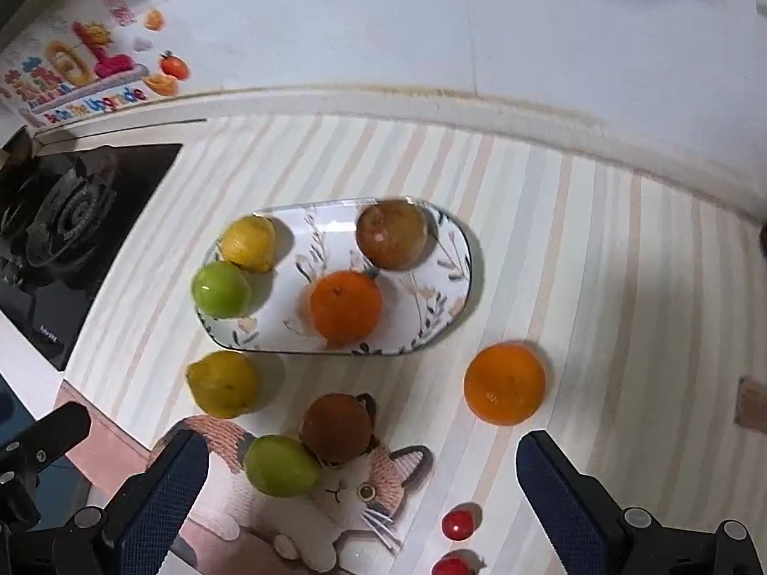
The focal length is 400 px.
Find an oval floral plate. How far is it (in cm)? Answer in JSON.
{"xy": [454, 279], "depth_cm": 34.1}
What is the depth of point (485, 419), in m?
0.281
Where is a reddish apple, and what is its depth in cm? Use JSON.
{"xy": [393, 234], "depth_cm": 32.2}
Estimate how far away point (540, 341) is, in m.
0.320
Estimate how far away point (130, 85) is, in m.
0.535
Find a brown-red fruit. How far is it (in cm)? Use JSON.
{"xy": [336, 428], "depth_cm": 29.2}
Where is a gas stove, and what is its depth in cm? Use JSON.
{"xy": [69, 221], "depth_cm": 55.2}
